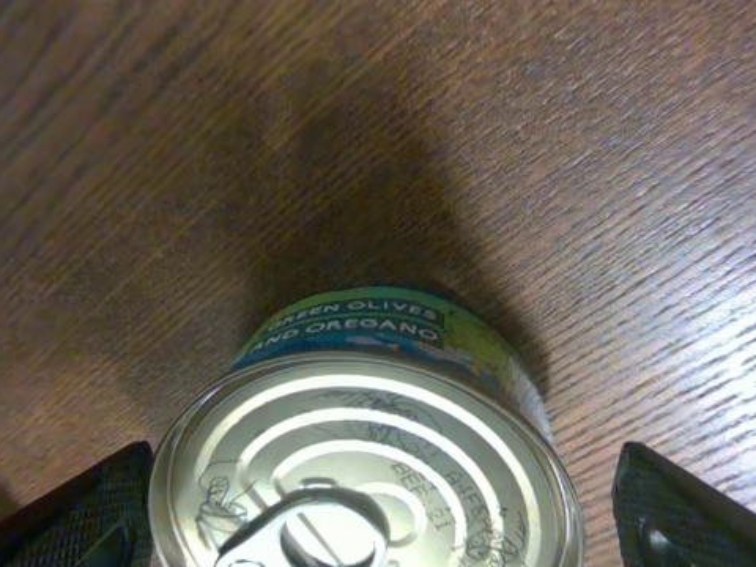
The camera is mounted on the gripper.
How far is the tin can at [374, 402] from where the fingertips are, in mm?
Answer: 21 millimetres from the fingertips.
